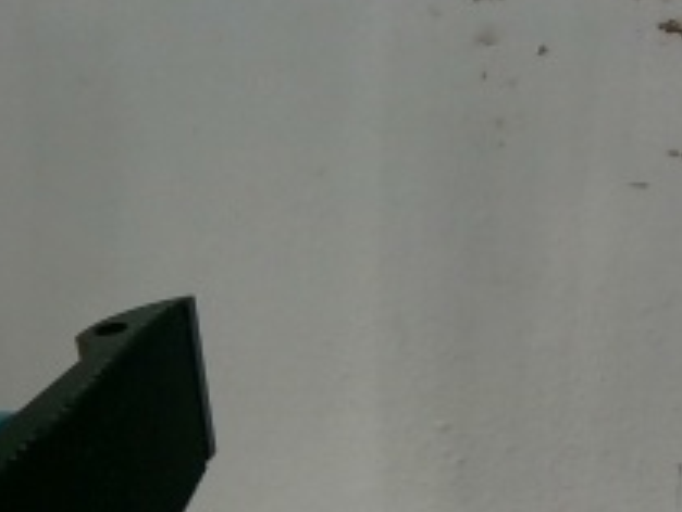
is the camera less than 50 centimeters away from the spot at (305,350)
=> yes
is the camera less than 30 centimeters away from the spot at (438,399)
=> yes
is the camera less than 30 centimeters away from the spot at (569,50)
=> yes
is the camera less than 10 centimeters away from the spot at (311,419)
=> no
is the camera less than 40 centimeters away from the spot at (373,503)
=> yes
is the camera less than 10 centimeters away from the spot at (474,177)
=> no
